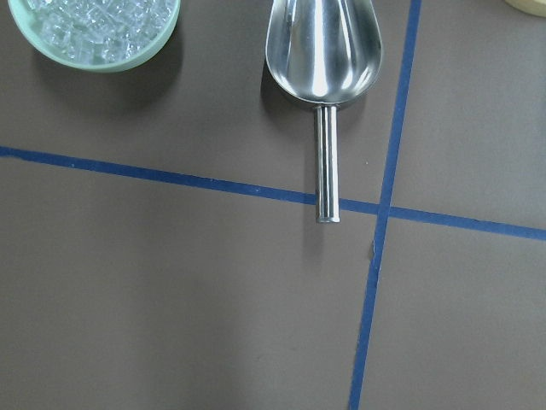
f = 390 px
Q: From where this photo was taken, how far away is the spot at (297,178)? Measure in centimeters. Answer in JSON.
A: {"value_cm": 36.2}
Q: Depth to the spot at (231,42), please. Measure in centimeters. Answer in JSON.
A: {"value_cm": 36.2}
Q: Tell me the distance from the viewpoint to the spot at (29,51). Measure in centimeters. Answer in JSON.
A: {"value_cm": 35.9}
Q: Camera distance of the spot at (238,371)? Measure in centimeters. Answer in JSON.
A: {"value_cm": 35.9}
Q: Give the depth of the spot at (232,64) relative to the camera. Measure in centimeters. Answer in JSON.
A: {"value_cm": 36.2}
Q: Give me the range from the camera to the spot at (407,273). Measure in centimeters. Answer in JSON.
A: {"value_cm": 36.3}
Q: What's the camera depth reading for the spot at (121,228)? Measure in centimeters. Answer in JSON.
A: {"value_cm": 35.9}
